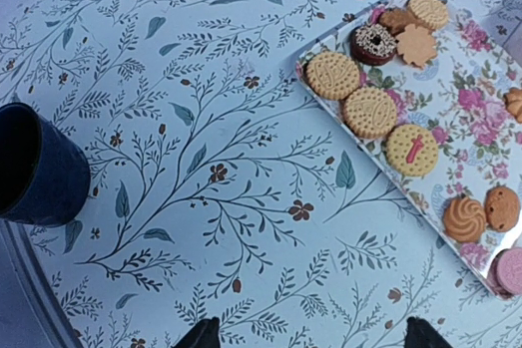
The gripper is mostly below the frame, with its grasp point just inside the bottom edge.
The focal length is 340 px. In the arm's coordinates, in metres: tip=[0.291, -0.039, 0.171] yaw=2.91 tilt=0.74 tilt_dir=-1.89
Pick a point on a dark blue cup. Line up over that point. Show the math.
Dark blue cup: at (42, 173)
Spot straight below the gripper: (295, 292)
Gap right in the image ≈ -0.183 m
Gap up in the image ≈ 0.071 m
Image right, in the arm's axes = (cos(yaw), sin(yaw)) = (cos(2.91), sin(2.91)) = (-0.973, 0.230)
Image up, in the arm's axes = (-sin(yaw), cos(yaw)) = (-0.230, -0.973)
Move = gap right × image right + gap up × image up = -0.183 × (-0.973, 0.230) + 0.071 × (-0.230, -0.973) = (0.162, -0.111) m
New position = tip + move = (0.291, -0.039) + (0.162, -0.111) = (0.453, -0.150) m
Distance to move = √(0.162² + (-0.111)²) = 0.196 m
Lined up already (within 0.02 m)? 0.196 ≥ 0.02, so no
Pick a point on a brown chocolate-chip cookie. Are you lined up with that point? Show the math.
Brown chocolate-chip cookie: at (501, 200)
Spot straight below the gripper: (295, 292)
Gap right in the image ≈ 0.189 m
Gap up in the image ≈ 0.071 m
Image right, in the arm's axes = (cos(yaw), sin(yaw)) = (cos(2.91), sin(2.91)) = (-0.973, 0.230)
Image up, in the arm's axes = (-sin(yaw), cos(yaw)) = (-0.230, -0.973)
Move = gap right × image right + gap up × image up = 0.189 × (-0.973, 0.230) + 0.071 × (-0.230, -0.973) = (-0.200, -0.026) m
New position = tip + move = (0.291, -0.039) + (-0.200, -0.026) = (0.091, -0.065) m
Distance to move = √((-0.200)² + (-0.026)²) = 0.202 m
Lined up (within 0.02 m)? 0.202 ≥ 0.02, so no
